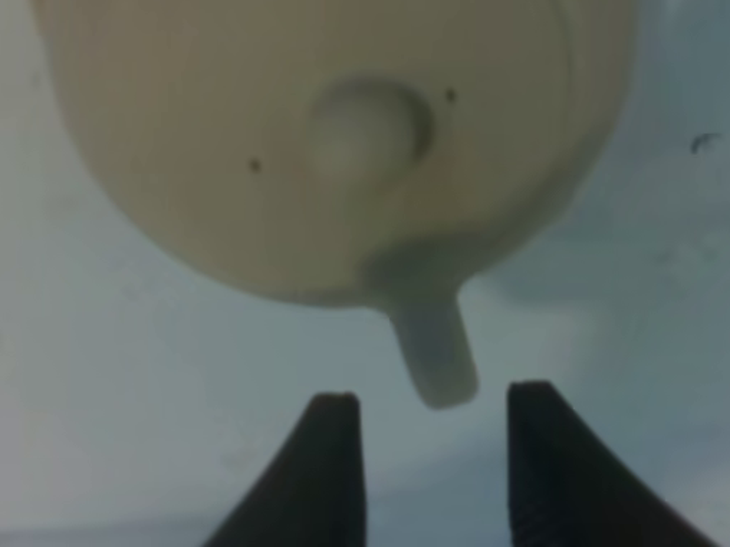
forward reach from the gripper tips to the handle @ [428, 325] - 2 cm
